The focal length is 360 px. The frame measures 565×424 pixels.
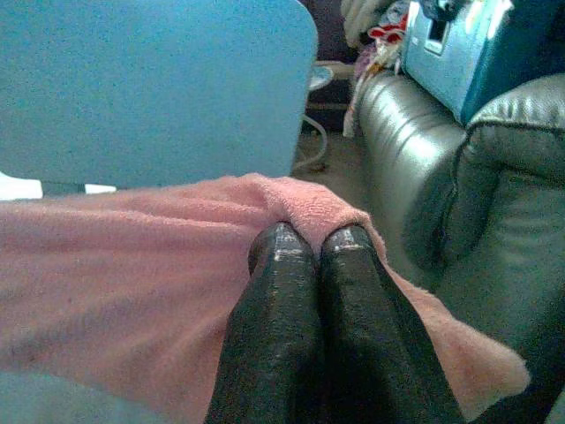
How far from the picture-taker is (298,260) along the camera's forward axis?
73 millimetres

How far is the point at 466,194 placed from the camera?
1.474 feet

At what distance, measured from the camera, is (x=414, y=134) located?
25.45 inches

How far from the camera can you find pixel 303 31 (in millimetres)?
313

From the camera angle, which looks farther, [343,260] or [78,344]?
[78,344]

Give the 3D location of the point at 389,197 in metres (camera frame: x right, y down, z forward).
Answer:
(0.193, -0.023, 0.660)

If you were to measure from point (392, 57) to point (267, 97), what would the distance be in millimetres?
886

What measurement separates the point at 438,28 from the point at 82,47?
0.652 m

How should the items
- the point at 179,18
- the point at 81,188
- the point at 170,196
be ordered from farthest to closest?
the point at 81,188 > the point at 179,18 > the point at 170,196

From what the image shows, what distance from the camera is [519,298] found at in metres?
0.372

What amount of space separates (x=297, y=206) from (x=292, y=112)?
0.858 feet

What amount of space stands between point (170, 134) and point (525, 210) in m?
0.366

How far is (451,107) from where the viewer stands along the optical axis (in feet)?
2.028

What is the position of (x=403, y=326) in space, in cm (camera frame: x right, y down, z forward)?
(2.0, 2.0, 6.1)

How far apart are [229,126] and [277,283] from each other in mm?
303

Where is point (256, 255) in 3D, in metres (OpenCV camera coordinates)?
(-0.006, 0.011, 0.085)

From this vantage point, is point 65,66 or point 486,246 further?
point 486,246

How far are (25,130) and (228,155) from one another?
0.706ft

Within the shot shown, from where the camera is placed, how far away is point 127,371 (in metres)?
0.094

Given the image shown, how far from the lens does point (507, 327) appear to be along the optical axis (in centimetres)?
38.7

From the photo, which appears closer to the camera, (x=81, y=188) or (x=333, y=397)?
(x=333, y=397)

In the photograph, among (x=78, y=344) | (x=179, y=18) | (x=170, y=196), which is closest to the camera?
(x=78, y=344)

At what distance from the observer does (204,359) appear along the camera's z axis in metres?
0.091
